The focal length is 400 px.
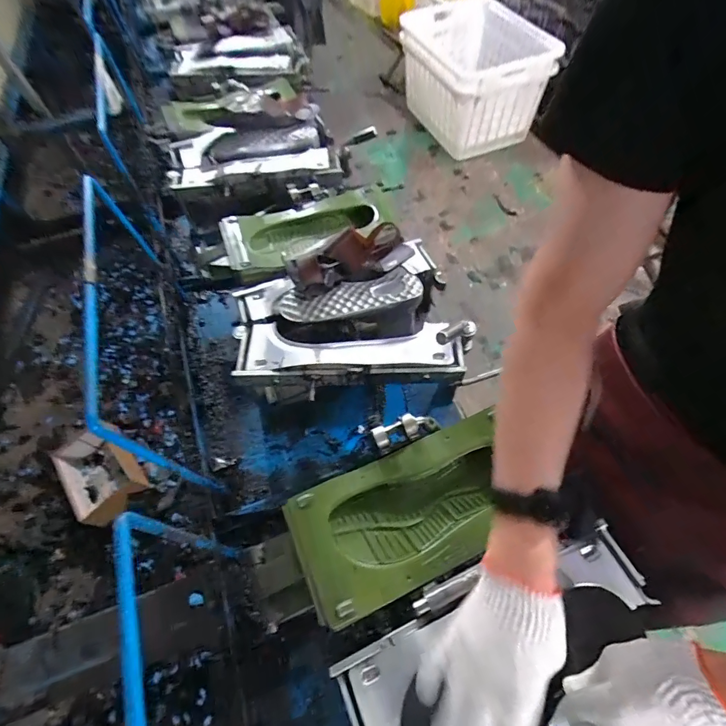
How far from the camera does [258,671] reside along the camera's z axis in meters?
0.583

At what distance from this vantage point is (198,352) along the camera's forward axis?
91.3 cm

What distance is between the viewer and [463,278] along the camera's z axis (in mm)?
1928

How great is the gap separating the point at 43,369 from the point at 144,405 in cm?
79.0

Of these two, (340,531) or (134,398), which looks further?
(134,398)

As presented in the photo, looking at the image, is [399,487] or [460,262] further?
[460,262]

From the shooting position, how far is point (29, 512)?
1.521m

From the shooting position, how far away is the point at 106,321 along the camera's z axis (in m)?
2.091

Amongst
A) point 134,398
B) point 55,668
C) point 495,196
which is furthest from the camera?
point 495,196

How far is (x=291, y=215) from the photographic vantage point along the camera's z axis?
2.919ft

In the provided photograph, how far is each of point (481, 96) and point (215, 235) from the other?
1902 mm

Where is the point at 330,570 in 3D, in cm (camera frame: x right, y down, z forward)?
(-4.1, 26.0, 49.9)

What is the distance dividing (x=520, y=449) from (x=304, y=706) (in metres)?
0.505

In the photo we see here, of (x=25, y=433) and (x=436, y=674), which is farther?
(x=25, y=433)

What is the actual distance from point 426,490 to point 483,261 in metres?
1.631

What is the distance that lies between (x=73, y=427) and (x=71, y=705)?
0.955m

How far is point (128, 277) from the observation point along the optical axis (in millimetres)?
2380

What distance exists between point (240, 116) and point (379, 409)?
2.881 ft

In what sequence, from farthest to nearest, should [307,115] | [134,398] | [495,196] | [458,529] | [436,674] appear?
[495,196] → [134,398] → [307,115] → [458,529] → [436,674]

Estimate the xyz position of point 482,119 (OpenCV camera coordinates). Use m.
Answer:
(0.716, -1.462, 2.386)

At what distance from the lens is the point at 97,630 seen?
0.763m

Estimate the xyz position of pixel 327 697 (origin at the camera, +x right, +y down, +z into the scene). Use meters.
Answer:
(-0.053, 0.494, 0.588)

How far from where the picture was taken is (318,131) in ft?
3.695
